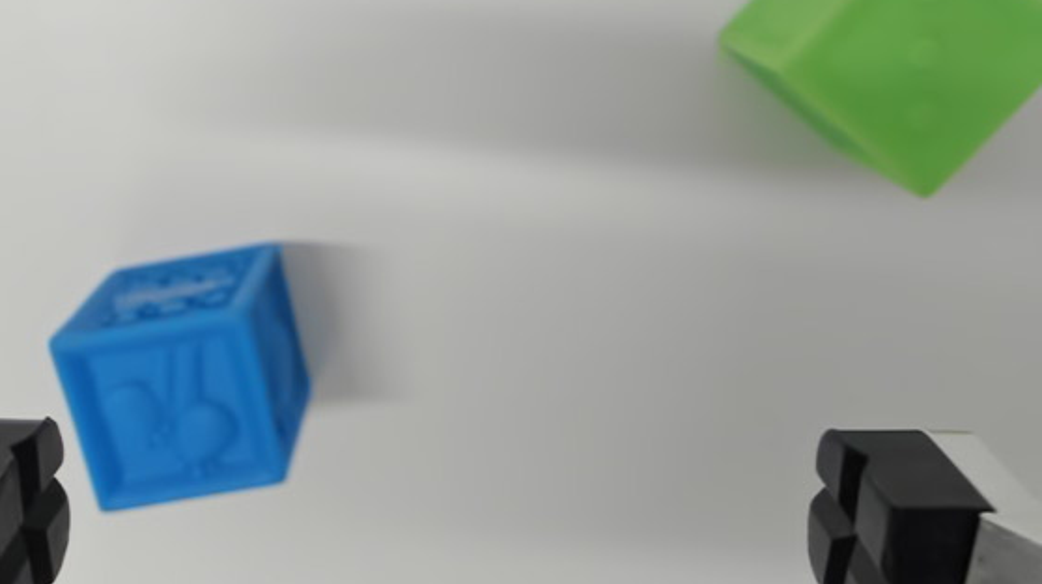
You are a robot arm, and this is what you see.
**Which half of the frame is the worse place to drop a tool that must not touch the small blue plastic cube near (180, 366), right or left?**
left

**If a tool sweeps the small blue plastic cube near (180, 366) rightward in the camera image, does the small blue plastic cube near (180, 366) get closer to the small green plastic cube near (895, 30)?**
yes

